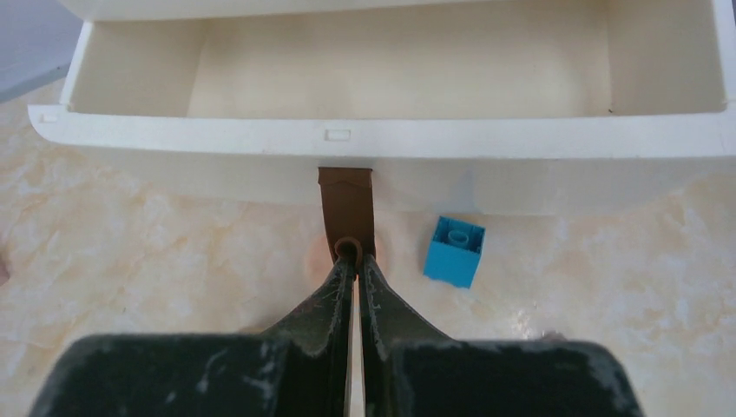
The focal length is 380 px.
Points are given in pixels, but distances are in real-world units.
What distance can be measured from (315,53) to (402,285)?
0.156 metres

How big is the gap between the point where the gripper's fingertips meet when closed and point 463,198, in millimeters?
49

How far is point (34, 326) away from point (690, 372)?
466 mm

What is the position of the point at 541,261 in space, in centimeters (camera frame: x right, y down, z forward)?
(11.4, 3.4, 24.7)

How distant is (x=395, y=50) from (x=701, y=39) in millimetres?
121

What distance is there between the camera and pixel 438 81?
18.4cm

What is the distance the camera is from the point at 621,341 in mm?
228

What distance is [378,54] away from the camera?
19.2cm

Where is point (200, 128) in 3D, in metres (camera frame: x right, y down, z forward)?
(-0.059, -0.029, 0.132)

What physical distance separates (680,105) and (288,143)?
13.5cm

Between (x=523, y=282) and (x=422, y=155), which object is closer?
(x=422, y=155)

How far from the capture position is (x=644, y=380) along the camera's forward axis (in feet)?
0.724

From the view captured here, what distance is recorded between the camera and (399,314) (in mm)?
88

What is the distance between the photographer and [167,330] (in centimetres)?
27.9

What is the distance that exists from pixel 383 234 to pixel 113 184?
0.787ft

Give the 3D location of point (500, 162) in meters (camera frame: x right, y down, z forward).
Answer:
(0.041, -0.015, 0.116)

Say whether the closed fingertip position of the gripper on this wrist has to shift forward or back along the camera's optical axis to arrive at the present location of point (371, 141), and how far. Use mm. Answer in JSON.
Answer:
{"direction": "back", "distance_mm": 28}

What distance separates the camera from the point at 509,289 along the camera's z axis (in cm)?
24.6

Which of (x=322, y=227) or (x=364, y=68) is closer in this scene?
(x=364, y=68)

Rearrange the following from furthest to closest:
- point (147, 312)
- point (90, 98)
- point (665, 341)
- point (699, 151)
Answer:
1. point (147, 312)
2. point (665, 341)
3. point (90, 98)
4. point (699, 151)

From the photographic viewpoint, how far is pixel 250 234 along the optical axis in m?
0.287

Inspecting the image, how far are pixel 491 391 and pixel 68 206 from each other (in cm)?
40.0

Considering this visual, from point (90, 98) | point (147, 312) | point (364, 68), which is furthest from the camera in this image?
point (147, 312)

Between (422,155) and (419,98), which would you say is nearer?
(422,155)

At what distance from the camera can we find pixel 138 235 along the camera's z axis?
11.97 inches

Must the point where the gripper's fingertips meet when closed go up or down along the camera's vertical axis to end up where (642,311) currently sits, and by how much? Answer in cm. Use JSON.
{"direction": "down", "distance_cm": 4.2}

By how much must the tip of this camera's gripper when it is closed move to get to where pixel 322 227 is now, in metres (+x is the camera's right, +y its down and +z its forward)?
(-0.030, -0.009, 0.130)
